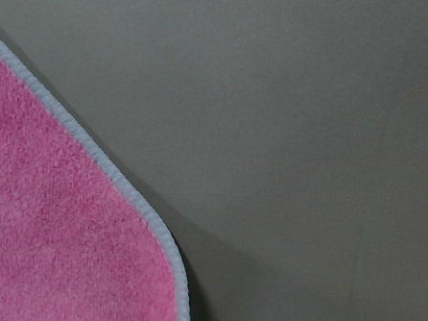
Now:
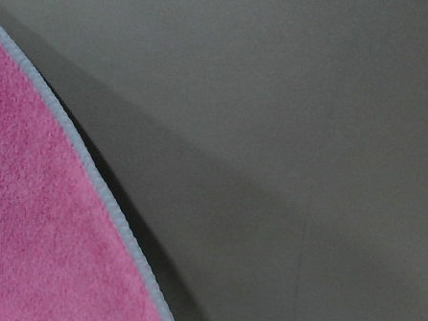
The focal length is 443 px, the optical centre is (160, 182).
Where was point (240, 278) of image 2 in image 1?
[275, 304]
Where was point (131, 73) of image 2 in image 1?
[157, 80]
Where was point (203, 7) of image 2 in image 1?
[237, 9]
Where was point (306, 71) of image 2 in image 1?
[350, 77]
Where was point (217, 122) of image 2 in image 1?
[250, 132]
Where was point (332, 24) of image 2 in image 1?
[378, 27]
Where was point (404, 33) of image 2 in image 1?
out of view
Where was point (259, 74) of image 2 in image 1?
[297, 81]
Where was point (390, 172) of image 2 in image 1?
out of view
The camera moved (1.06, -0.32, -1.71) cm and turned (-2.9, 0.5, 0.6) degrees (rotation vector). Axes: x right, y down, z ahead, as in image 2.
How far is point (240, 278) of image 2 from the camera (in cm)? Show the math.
In image 1: (275, 304)
Lens distortion: small
With the camera's turn undone = (275, 304) rotated by (2.9, -0.5, -0.6) degrees = (271, 279)
Shift in x = 271 - 240 = 31 px
Pixels from centre = 271 - 160 = 111 px
Depth = (focal length * move right - pixels from centre * move ahead) / shift = (443 * 1.06 - 111 * (-1.71)) / 31 = (469.58 - (-189.81)) / 31 = 659.39 / 31 = 21.3 cm
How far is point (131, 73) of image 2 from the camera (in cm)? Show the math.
In image 1: (157, 80)
Lens distortion: small
With the camera's turn undone = (157, 80) rotated by (2.9, -0.5, -0.6) degrees = (152, 56)
Shift in x = 152 - 131 = 21 px
Pixels from centre = 152 - 160 = -8 px
Depth = (focal length * move right - pixels from centre * move ahead) / shift = (443 * 1.06 - (-8) * (-1.71)) / 21 = (469.58 - 13.68) / 21 = 455.9 / 21 = 21.7 cm
